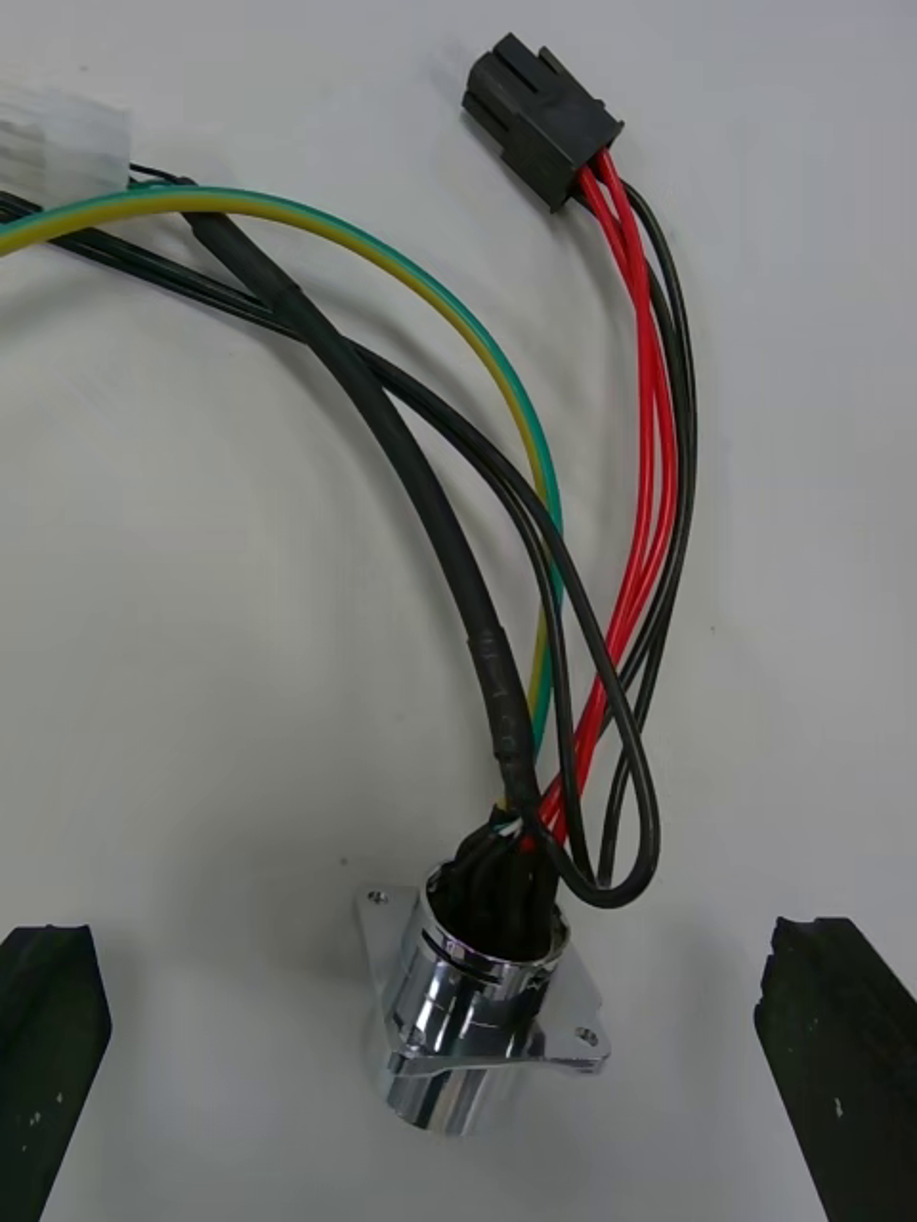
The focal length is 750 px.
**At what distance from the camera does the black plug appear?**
126 millimetres

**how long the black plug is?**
25 millimetres

